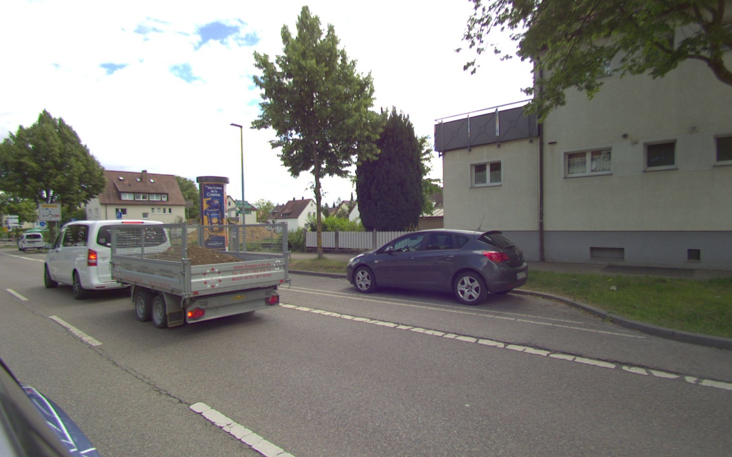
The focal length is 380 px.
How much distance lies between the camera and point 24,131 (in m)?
34.9

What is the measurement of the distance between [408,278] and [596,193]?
23.6 feet

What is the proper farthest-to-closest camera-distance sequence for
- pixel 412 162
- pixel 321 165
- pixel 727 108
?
pixel 412 162 → pixel 321 165 → pixel 727 108

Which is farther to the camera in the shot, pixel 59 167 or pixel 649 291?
pixel 59 167

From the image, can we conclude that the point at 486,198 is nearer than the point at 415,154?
Yes

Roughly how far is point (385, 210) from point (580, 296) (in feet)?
33.0

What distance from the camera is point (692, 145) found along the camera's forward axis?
1020cm

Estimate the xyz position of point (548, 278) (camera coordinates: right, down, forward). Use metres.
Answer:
(4.34, 1.15, 9.16)

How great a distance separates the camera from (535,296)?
8163 millimetres

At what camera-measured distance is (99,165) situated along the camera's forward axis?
3975 centimetres

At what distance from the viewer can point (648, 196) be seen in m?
10.8

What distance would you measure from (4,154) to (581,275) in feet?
143

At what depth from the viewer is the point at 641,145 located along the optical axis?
10895 millimetres

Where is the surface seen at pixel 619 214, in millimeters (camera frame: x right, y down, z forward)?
(7405, -384, 11276)

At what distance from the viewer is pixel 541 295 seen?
26.7 ft

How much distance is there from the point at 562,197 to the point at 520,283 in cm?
612

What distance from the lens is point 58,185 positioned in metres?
33.8

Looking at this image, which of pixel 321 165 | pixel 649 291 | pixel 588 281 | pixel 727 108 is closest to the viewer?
pixel 649 291

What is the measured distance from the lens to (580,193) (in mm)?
11901

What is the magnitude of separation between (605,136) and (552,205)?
94.8 inches

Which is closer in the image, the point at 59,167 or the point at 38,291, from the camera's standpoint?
the point at 38,291

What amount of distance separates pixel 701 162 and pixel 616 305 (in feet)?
20.4

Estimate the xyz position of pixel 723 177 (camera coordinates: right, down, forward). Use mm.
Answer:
(9081, -1267, 9850)
